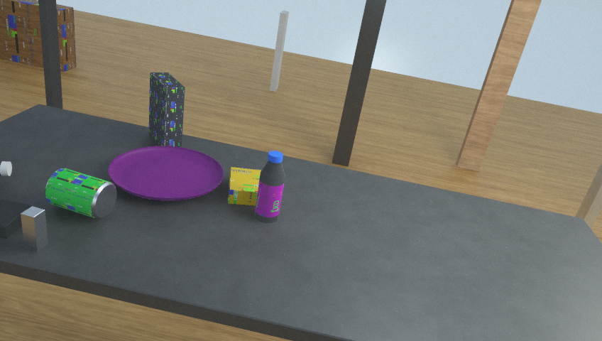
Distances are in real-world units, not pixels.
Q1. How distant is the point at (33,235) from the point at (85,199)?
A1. 11.4 cm

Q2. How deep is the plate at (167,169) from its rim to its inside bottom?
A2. 1.8 cm

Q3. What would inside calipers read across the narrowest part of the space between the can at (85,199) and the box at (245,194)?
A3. 22.9 cm

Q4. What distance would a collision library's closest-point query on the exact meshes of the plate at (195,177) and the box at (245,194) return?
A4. 1.4 cm

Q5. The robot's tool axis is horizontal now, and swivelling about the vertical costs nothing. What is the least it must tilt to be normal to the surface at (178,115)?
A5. 0°

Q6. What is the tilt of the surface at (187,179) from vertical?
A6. 90°

